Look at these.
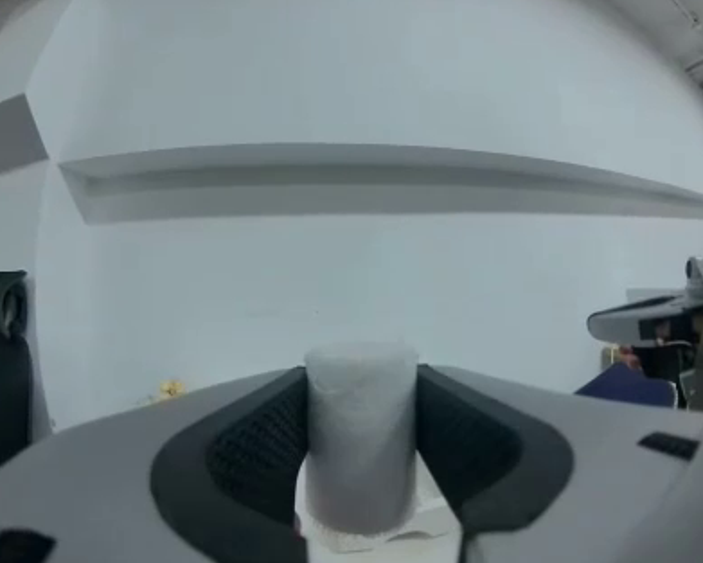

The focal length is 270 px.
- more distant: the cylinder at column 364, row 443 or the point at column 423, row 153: point at column 423, row 153
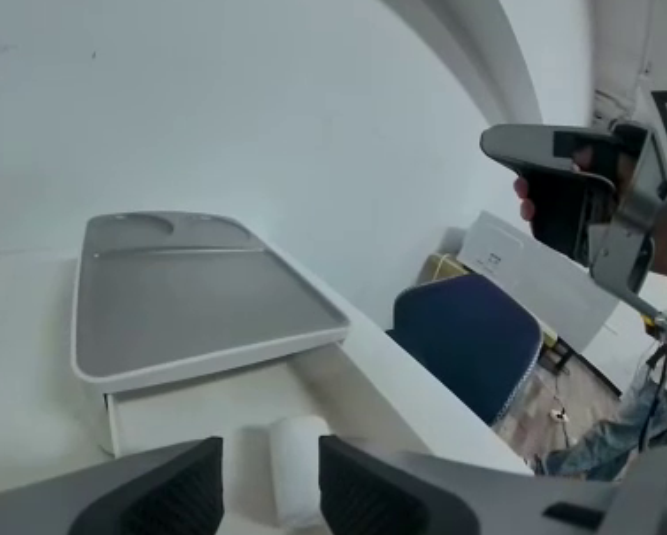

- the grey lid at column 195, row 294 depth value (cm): 18
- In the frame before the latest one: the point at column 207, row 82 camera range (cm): 55
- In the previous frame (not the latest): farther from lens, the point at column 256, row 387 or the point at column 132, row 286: point at column 132, row 286
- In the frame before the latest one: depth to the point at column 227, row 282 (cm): 73
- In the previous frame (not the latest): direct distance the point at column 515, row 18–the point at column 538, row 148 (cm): 65
